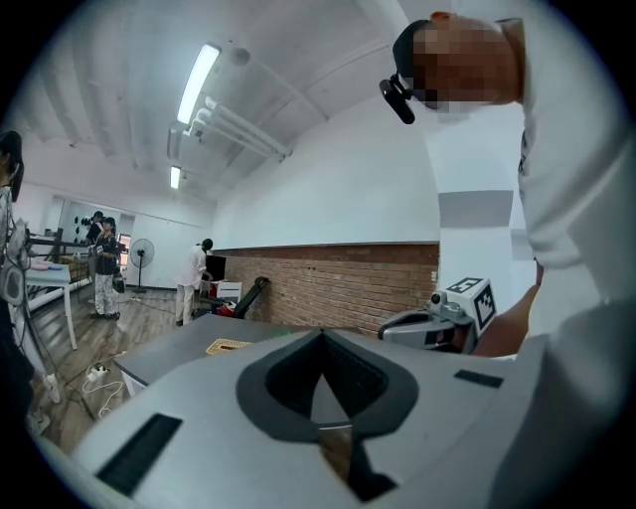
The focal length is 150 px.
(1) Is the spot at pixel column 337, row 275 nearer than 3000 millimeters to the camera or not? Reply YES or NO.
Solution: YES.
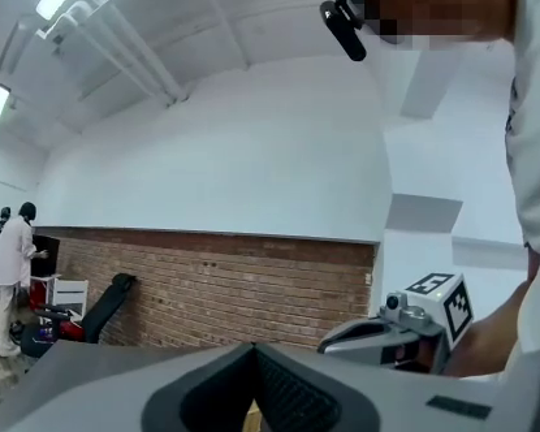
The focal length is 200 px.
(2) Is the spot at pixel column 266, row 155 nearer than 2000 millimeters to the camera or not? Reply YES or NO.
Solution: YES.
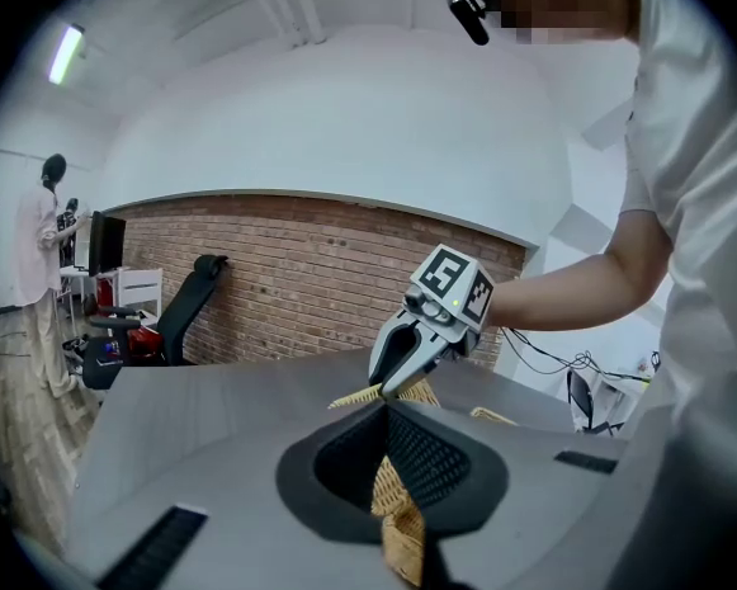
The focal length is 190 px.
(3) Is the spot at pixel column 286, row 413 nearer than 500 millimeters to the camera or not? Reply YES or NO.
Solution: YES.
